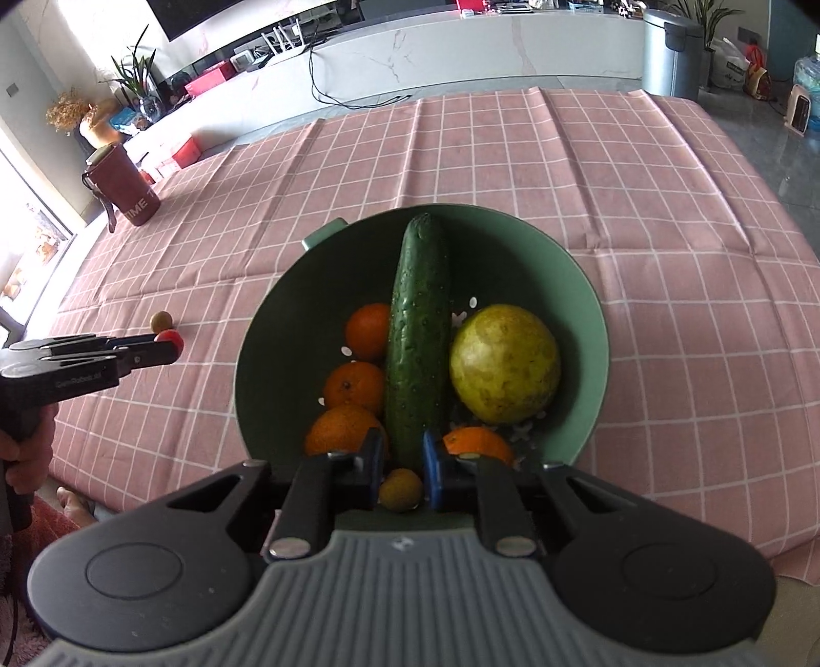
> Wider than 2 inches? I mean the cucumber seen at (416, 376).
Nope
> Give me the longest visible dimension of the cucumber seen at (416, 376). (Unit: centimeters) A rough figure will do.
~15 centimeters
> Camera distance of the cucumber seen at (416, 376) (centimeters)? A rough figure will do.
~21 centimeters
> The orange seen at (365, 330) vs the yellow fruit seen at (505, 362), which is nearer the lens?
The yellow fruit
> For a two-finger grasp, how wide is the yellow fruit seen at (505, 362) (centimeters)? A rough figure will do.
~6 centimeters
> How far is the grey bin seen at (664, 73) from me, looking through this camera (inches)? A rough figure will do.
~35 inches
